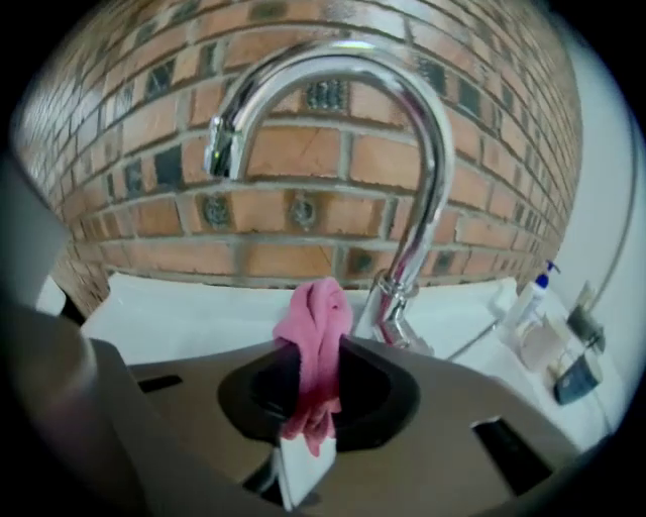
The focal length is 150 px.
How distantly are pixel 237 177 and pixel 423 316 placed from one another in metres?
0.290

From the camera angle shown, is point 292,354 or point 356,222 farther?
point 356,222

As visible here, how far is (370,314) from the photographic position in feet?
0.496

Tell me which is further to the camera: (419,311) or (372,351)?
(419,311)

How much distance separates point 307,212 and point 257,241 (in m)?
0.068

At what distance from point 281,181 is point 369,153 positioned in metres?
0.094

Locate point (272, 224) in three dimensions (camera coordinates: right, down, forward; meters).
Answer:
(-0.056, -0.036, 0.163)

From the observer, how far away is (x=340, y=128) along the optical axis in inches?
4.72

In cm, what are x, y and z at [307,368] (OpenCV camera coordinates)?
(-1.0, 7.3, 8.6)

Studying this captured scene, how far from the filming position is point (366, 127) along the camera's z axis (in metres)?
0.120

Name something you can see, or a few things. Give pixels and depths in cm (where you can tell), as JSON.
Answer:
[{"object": "soap pump bottle", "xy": [534, 294]}, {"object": "curved chrome faucet", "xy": [436, 162], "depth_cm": 7.2}, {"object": "pink cloth", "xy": [318, 327], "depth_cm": 9.4}]

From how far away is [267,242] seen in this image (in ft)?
0.569

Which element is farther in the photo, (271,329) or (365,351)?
(271,329)

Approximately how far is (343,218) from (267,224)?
85mm

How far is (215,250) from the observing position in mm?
171

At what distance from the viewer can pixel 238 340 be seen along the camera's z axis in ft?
0.549

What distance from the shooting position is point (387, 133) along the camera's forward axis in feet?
0.404

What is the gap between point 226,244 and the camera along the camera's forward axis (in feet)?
0.555
